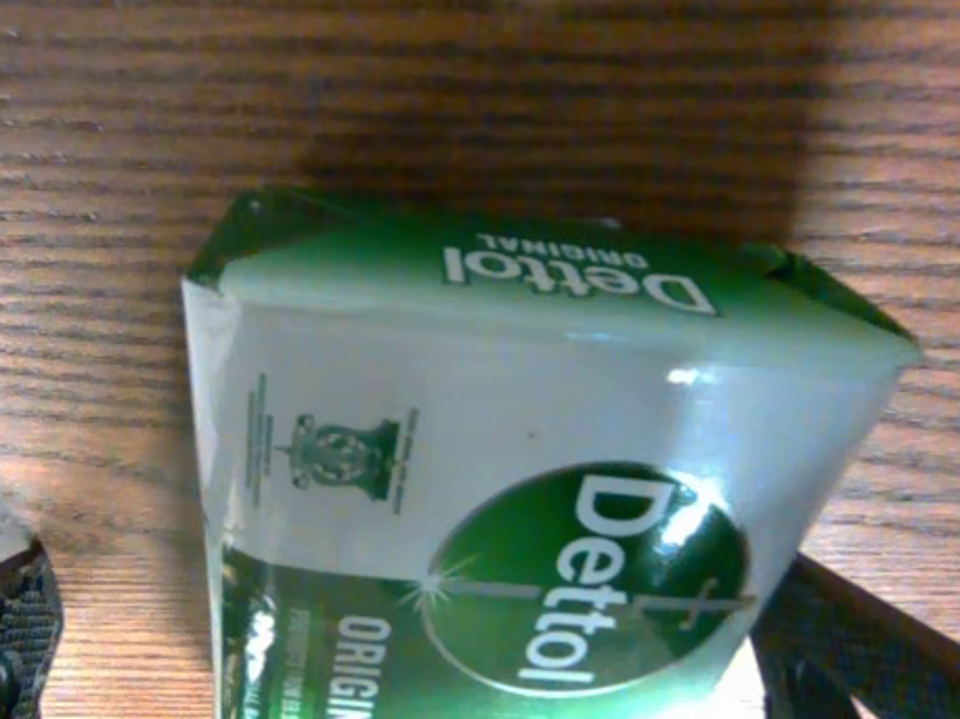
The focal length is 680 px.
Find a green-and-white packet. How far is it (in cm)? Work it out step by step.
Location: (539, 414)
Opposite edges: (200, 453), (847, 453)
Apparent size = 847 - 200 = 647 px
Real size ≈ 5.2 cm
Distance = focal length × real size / apparent size = 680 × 5.2 / 647 = 5.5 cm
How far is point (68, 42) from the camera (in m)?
0.06
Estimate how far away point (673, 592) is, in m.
0.06
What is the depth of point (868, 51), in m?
0.06
